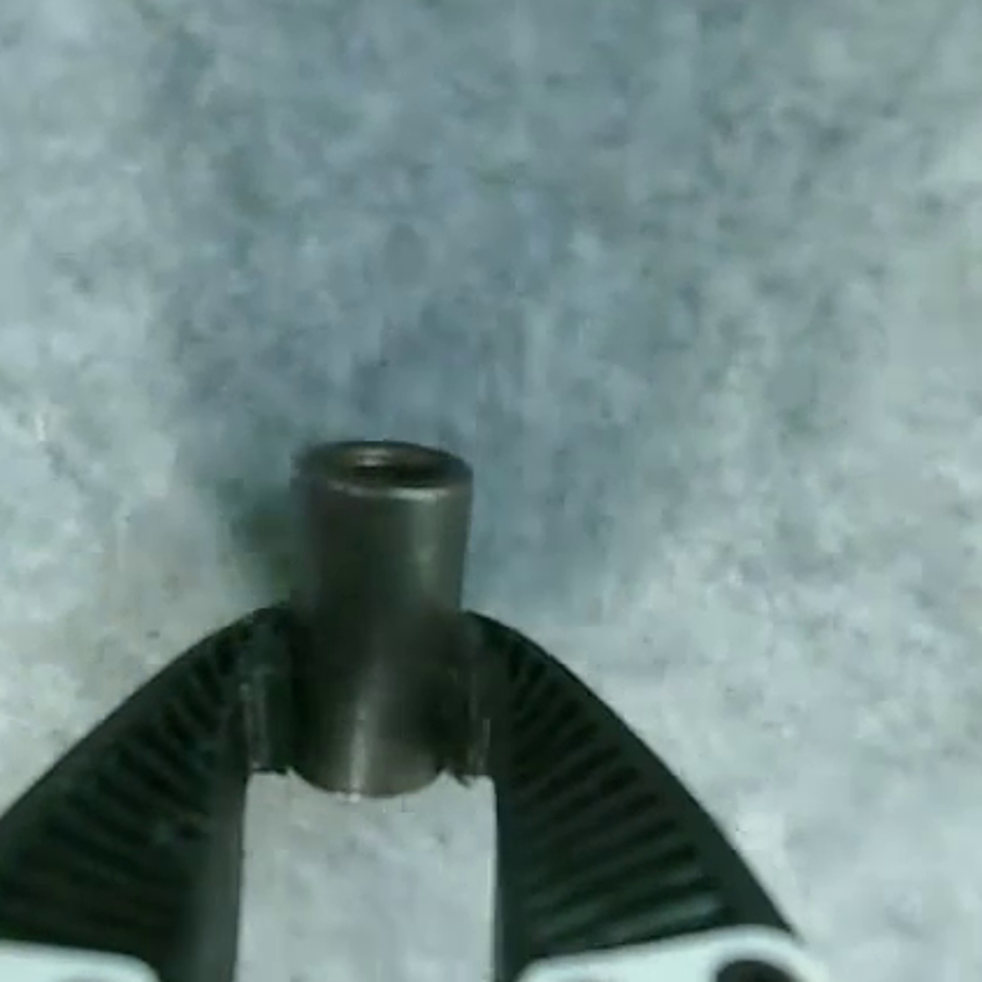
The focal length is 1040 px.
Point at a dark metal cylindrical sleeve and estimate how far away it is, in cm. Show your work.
Location: (384, 504)
Opposite edges: (383, 444), (383, 795)
Size in the image = 795 - 444 = 351 px
True size ≈ 3.8 cm
Distance = focal length · true size / size in the image = 1040 · 3.8 / 351 = 11.3 cm
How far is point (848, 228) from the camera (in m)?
0.113
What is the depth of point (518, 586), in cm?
12.8
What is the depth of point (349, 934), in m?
0.144
